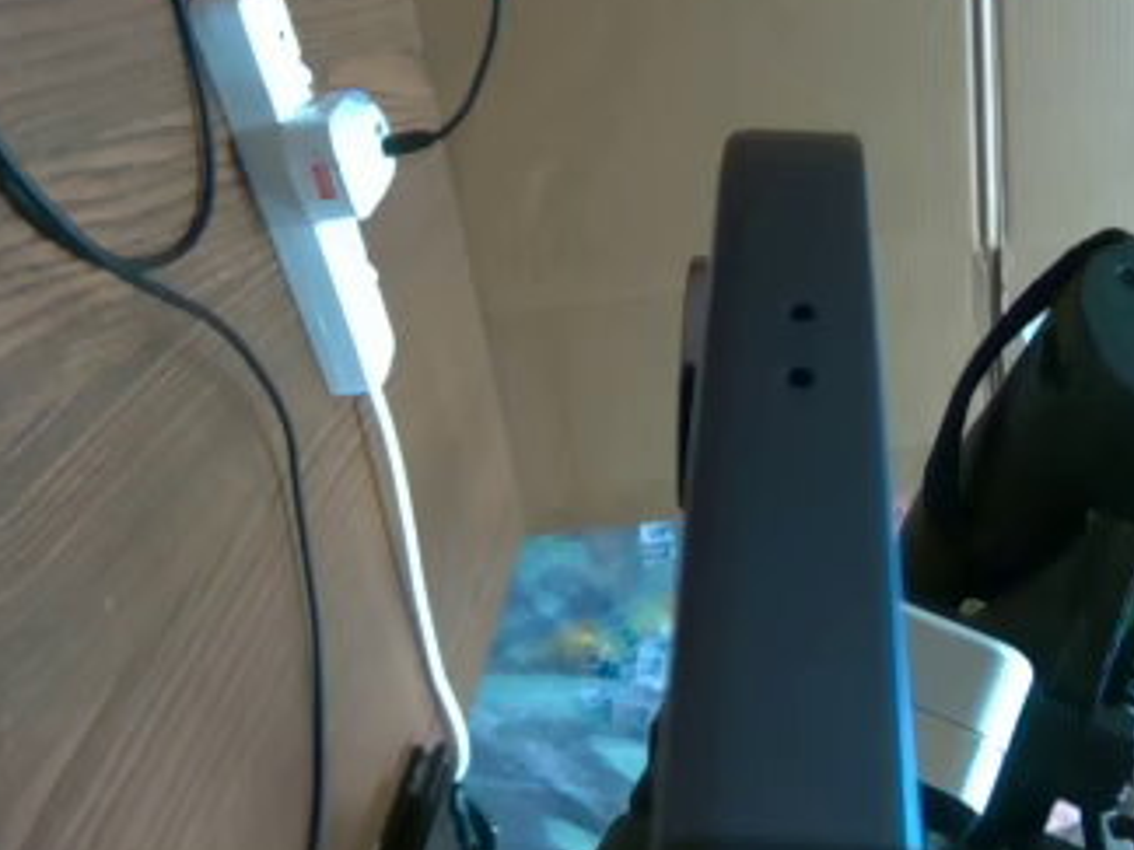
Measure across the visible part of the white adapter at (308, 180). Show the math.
True span ≈ 6.2 cm
Endpoints: (256, 201), (380, 153)
Span in the image = √((380 − 256)² + (201 − 153)²) = 133 px
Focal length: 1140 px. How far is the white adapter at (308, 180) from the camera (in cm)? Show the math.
Depth = focal length × true span ÷ span in the image = 1140 × 6.2 ÷ 133 = 53.1 cm
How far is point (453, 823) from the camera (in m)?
0.652
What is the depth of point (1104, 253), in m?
0.232
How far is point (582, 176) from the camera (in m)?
0.944
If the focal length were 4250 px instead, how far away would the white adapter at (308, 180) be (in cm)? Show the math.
Depth = focal length × true span ÷ span in the image = 4250 × 6.2 ÷ 133 = 198.1 cm
